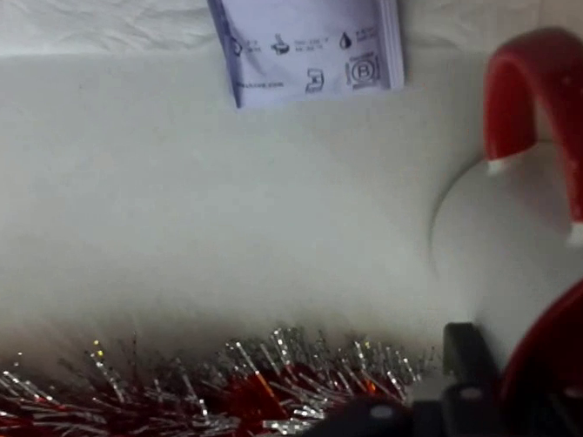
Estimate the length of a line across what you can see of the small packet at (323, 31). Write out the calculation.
Real span ≈ 5.7 cm
Edges: (221, 42), (398, 24)
Apparent span = √((398 − 221)² + (42 − 24)²) = 178 px
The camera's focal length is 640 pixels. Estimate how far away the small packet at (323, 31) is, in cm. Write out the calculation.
Depth = focal length × real span / apparent span = 640 × 5.7 / 178 = 20.5 cm
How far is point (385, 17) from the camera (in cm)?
20.6
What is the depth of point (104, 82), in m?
0.216
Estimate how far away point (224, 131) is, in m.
0.227
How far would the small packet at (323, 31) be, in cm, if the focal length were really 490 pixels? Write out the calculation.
Depth = focal length × real span / apparent span = 490 × 5.7 / 178 = 15.7 cm
